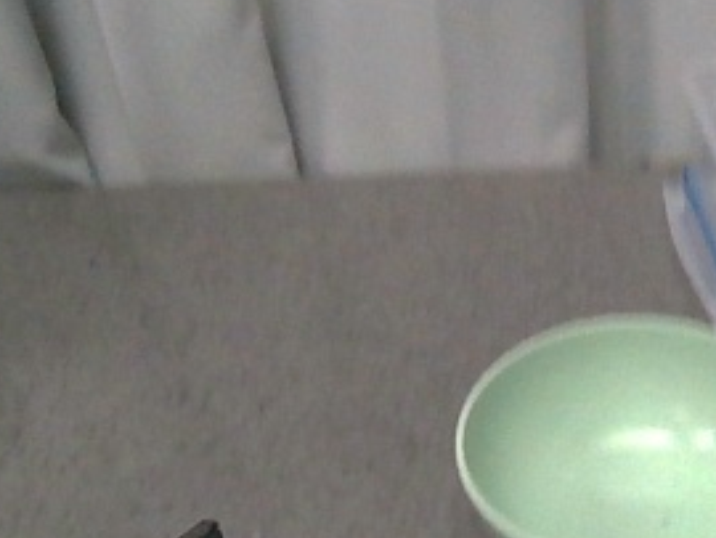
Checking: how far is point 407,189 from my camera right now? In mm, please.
681 millimeters
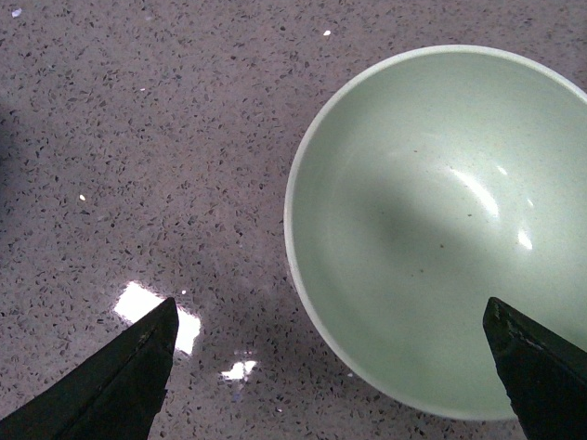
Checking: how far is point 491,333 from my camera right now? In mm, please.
98 millimeters
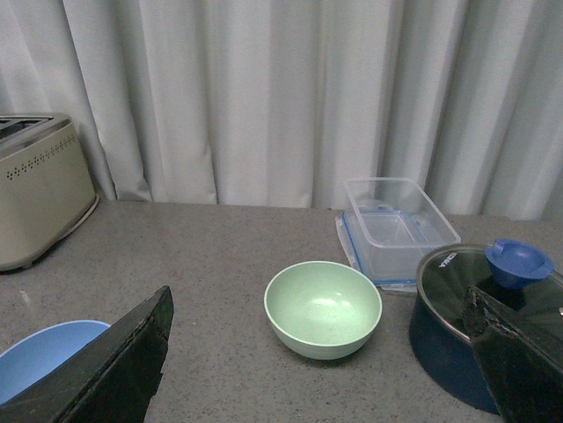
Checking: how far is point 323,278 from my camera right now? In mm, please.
460 millimeters
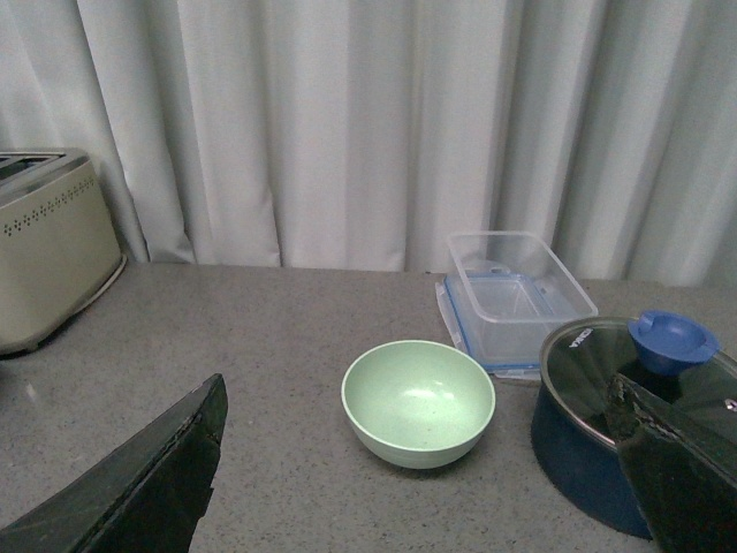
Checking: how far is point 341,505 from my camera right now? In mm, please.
370 millimeters
